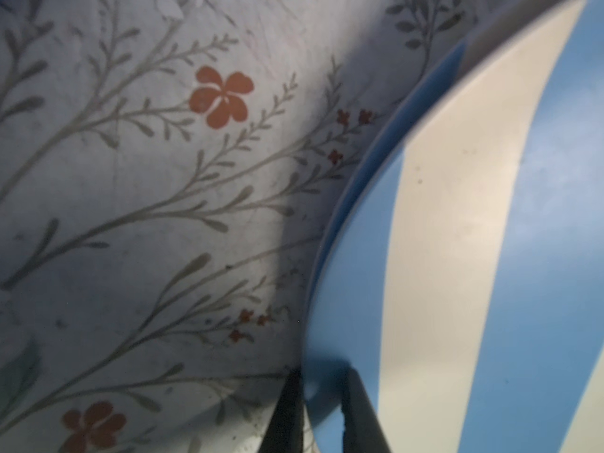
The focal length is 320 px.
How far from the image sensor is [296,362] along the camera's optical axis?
10.1cm

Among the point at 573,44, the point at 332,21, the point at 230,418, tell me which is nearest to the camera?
the point at 573,44

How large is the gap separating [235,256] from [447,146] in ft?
0.194

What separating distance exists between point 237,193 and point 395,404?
0.254ft

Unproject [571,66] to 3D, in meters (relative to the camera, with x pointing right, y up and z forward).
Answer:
(0.054, 0.030, 0.059)

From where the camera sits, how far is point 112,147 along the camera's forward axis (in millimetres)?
74

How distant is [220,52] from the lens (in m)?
0.073

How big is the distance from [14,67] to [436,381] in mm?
127

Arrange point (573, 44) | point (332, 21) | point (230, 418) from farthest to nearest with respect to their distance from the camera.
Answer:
point (230, 418) > point (332, 21) > point (573, 44)

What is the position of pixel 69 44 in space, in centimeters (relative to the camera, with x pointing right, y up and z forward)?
(-4.8, 3.5, 6.7)

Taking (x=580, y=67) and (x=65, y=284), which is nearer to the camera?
(x=580, y=67)

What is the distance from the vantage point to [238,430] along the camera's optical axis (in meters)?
0.103

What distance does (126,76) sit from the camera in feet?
0.232

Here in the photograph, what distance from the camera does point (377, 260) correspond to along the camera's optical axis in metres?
0.081

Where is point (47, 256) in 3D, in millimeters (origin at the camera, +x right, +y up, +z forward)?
(-58, -6, 77)

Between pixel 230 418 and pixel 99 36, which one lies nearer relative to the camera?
pixel 99 36

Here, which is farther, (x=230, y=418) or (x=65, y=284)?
(x=230, y=418)

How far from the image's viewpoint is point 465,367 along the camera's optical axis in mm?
94

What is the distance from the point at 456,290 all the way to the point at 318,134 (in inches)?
2.11

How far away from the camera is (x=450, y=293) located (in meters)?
0.084

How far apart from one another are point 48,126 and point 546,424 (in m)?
0.162

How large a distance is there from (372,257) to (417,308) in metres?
0.021

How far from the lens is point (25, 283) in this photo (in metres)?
0.078
